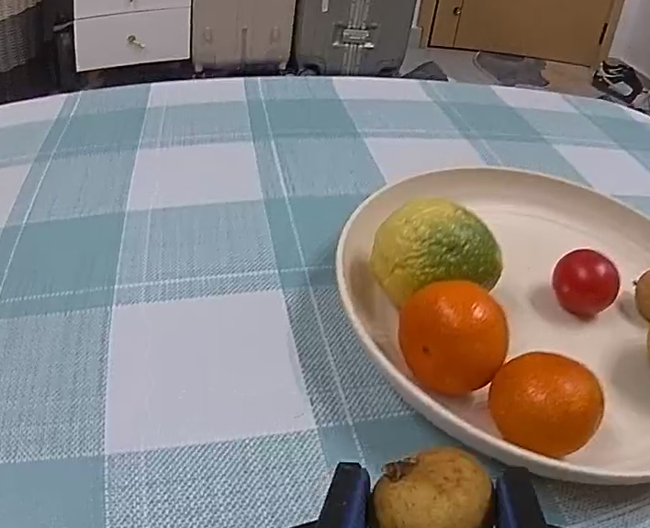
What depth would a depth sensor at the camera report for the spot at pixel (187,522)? around 0.203 metres
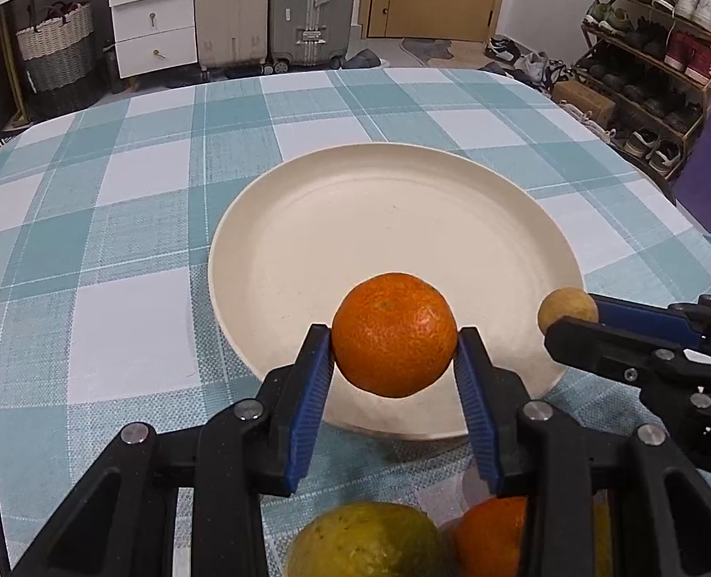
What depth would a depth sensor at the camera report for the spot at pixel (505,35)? around 2.599 metres
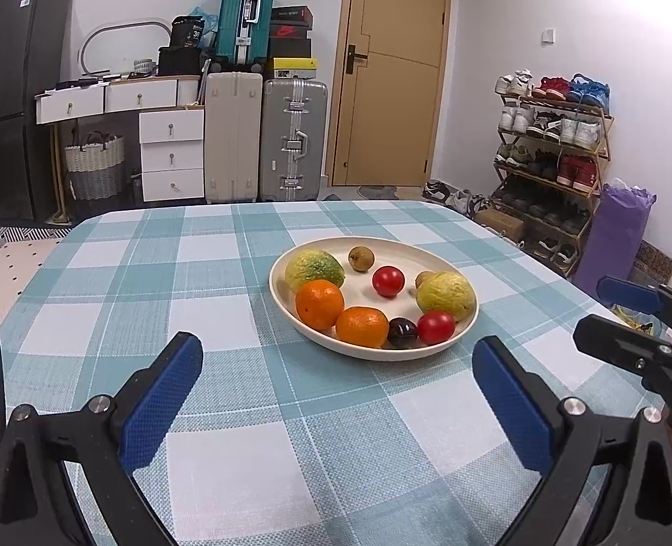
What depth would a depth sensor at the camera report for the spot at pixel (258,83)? around 1.784 metres
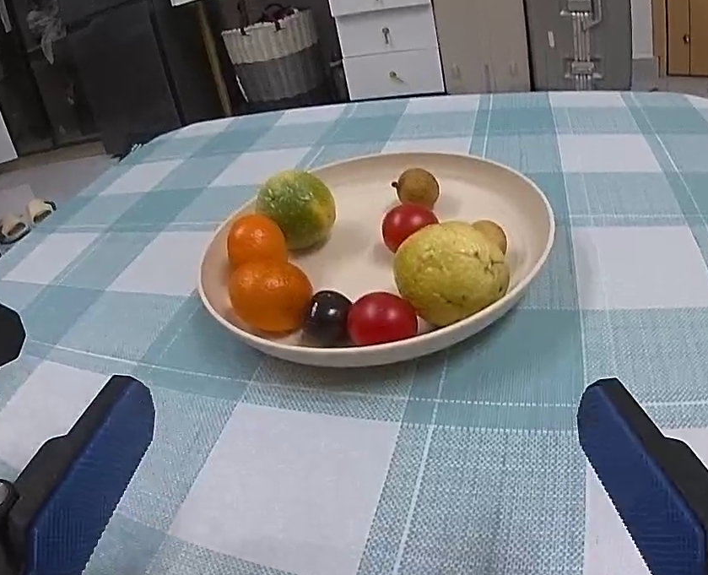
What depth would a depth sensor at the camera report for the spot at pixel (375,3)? around 1.943 metres
